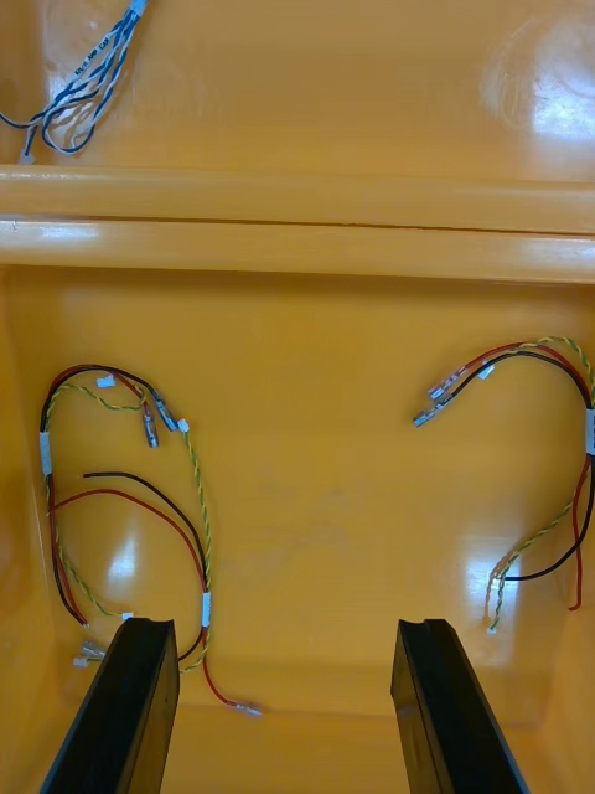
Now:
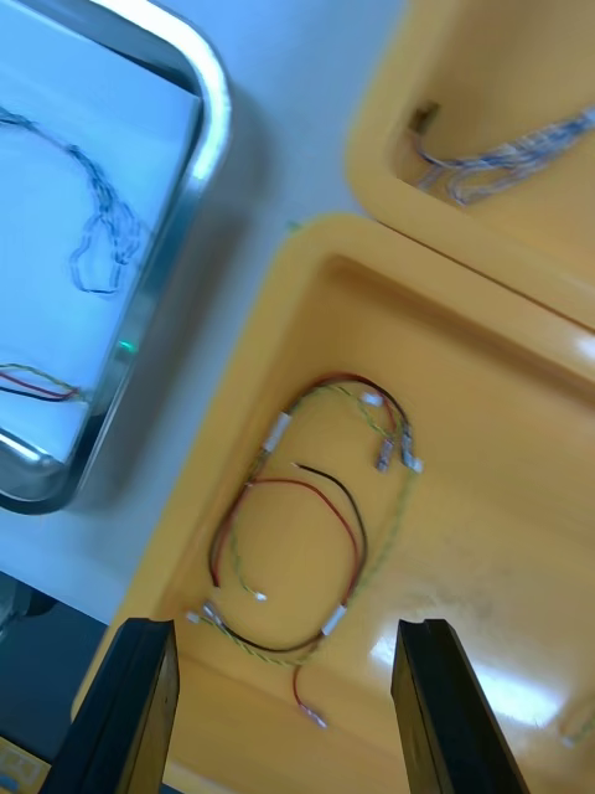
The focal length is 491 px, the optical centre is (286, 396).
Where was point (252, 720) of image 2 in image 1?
[178, 738]
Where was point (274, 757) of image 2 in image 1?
[205, 767]
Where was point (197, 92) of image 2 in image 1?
out of view
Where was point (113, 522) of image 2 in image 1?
out of view
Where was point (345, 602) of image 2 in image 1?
[206, 587]
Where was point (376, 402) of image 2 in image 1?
[112, 382]
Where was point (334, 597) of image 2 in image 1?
[195, 586]
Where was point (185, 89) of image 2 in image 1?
out of view
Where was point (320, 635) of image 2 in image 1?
[202, 629]
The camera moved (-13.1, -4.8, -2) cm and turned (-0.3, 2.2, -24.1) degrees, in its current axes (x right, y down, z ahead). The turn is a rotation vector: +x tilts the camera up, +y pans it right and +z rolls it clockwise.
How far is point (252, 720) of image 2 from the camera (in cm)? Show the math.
In image 1: (178, 738)
Lens distortion: small
Without the rotation = (178, 738) rotated by (0.3, -2.2, 24.1) degrees = (27, 661)
Parallax in x = 27 - 252 = -225 px
Pixels from centre = 27 - 286 = -259 px
Depth = (focal length * move right - pixels from centre * move ahead) / parallax = (491 * (-13.1) - (-259) * (-2)) / (-225) = (-6432.1 - 518) / (-225) = -6950.1 / (-225) = 30.9 cm
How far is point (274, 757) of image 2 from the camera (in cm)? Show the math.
In image 1: (205, 767)
Lens distortion: small
Without the rotation = (205, 767) rotated by (0.3, -2.2, 24.1) degrees = (41, 698)
Parallax in x = 41 - 274 = -233 px
Pixels from centre = 41 - 286 = -245 px
Depth = (focal length * move right - pixels from centre * move ahead) / parallax = (491 * (-13.1) - (-245) * (-2)) / (-233) = (-6432.1 - 490) / (-233) = -6922.1 / (-233) = 29.7 cm
